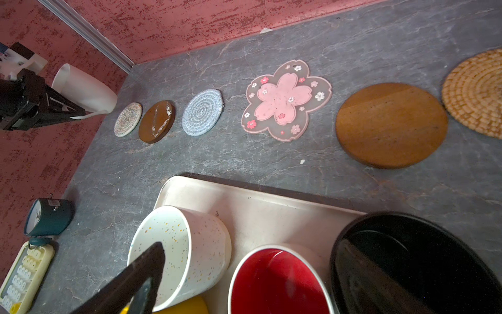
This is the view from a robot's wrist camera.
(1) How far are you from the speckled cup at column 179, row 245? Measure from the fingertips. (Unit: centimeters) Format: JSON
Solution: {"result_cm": 20.7}
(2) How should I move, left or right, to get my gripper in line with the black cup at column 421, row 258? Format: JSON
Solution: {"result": "right"}
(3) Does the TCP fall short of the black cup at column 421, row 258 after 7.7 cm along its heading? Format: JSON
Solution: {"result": false}
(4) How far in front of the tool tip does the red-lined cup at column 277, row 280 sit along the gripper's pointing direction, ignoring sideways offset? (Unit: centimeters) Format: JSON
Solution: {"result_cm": 5.8}
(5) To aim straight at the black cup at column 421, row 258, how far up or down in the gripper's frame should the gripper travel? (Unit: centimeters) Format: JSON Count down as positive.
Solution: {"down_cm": 5.7}
